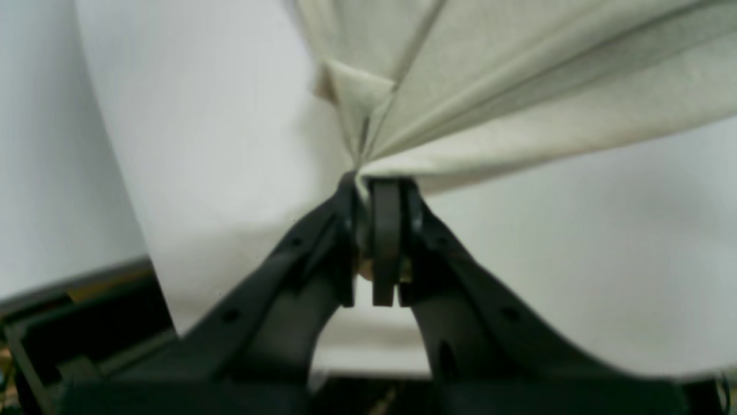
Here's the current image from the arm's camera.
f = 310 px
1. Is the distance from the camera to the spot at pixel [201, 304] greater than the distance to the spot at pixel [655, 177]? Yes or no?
yes
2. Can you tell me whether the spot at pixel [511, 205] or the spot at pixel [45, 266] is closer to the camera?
the spot at pixel [511, 205]
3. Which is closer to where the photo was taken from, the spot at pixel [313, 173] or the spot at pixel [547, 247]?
the spot at pixel [547, 247]
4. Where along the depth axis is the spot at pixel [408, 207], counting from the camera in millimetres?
97 millimeters
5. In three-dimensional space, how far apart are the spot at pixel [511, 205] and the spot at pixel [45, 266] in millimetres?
585 millimeters
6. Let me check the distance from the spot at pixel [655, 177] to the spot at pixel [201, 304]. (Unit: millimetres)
372 millimeters
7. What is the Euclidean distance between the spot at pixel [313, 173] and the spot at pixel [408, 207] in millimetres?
138 millimeters
